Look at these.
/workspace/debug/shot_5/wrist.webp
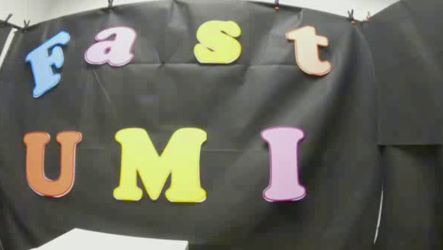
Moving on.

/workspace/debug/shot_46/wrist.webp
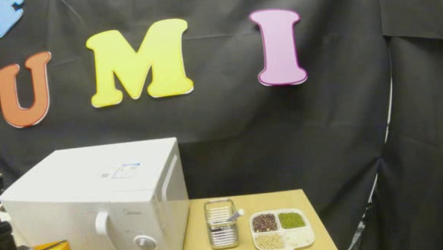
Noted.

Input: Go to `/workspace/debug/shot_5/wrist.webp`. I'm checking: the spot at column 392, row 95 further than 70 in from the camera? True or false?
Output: false
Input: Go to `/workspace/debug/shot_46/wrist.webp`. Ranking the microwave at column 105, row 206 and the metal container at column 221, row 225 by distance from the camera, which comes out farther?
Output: the metal container
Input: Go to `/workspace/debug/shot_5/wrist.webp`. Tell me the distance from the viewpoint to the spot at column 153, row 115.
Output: around 36.3 in
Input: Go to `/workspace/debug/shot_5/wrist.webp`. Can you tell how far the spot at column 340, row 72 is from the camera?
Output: around 36.7 in
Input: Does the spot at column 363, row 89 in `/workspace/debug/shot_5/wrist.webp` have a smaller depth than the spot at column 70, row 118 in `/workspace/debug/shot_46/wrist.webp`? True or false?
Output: false
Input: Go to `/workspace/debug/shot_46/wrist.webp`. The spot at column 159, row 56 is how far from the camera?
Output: around 30.3 in
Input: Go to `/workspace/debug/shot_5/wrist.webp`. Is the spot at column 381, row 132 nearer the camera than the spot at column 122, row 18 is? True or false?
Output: true
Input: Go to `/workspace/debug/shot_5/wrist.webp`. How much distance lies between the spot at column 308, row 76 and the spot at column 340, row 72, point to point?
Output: around 5.6 in
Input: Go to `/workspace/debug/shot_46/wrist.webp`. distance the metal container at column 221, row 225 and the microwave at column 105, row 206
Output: around 11.7 in
